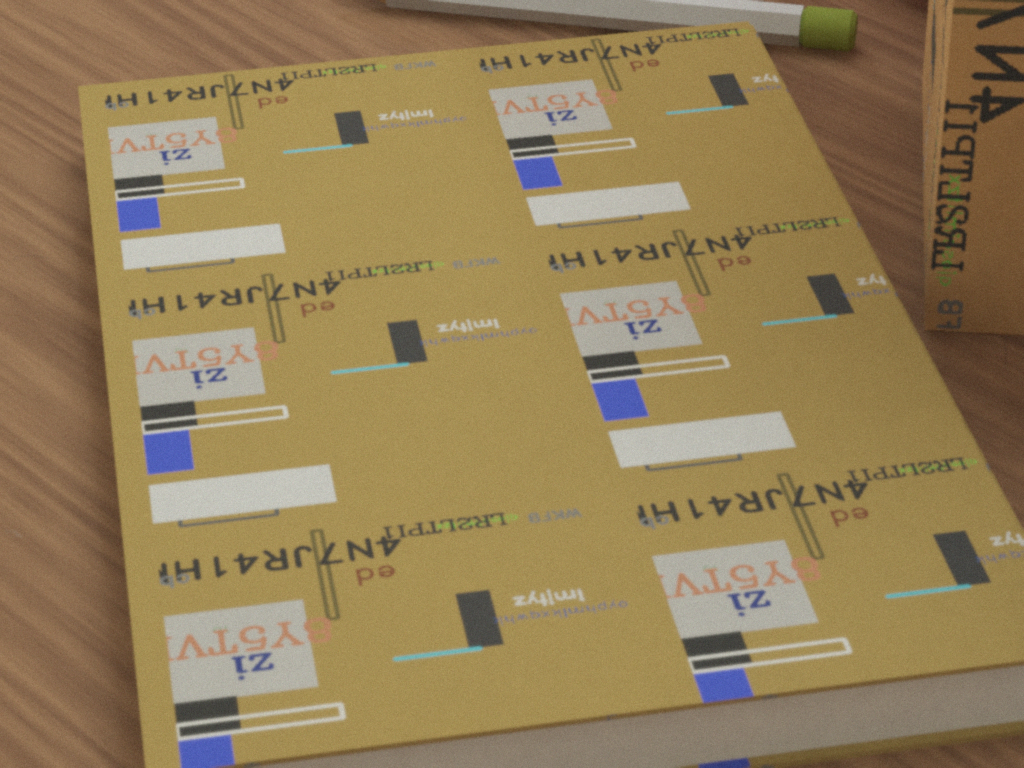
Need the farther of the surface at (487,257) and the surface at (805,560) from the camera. Of the pair the surface at (487,257) and the surface at (805,560), the one farther out is the surface at (487,257).
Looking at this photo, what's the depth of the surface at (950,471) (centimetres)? The camera sees the surface at (950,471) at a depth of 44.3 centimeters.
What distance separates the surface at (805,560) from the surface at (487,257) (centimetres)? As the crow flies, the surface at (805,560) to the surface at (487,257) is 10.2 centimeters.
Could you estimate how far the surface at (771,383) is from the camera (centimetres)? The image puts the surface at (771,383) at a depth of 46.3 centimeters.
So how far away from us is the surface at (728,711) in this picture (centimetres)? The surface at (728,711) is at a depth of 40.3 centimeters.
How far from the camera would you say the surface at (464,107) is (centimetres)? The camera is separated from the surface at (464,107) by 54.2 centimeters.
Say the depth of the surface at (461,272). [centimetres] The surface at (461,272) appears at a camera distance of 49.3 centimeters.
